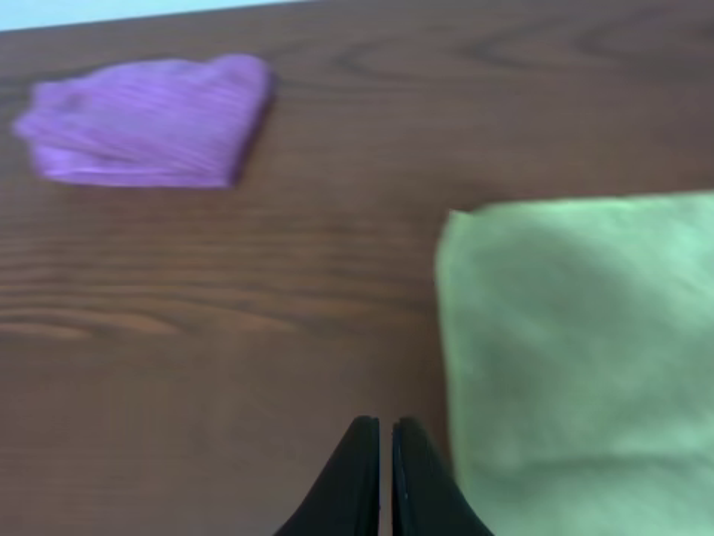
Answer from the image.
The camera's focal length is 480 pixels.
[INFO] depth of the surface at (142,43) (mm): 471
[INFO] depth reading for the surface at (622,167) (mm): 319
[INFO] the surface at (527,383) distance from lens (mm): 252
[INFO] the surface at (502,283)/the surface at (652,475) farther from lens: surface at (502,283)
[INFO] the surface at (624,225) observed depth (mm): 294
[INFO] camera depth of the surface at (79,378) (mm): 293
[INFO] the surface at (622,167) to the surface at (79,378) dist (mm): 371
